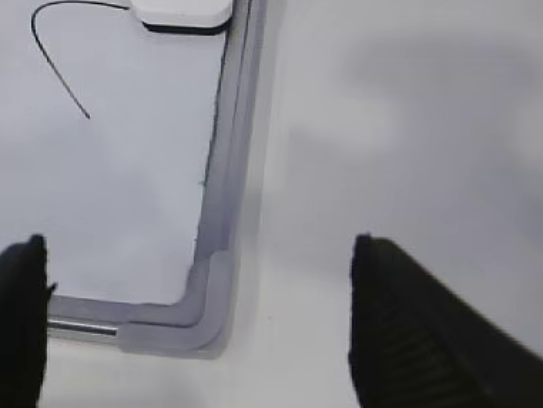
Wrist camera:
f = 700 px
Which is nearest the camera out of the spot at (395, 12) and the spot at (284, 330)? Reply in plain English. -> That would be the spot at (284, 330).
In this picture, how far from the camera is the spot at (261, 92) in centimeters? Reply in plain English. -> 40.5 centimetres.
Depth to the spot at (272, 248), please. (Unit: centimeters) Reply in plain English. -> About 36.3 centimetres from the camera.
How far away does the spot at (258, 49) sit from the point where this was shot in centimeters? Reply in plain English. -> Maybe 41.4 centimetres.
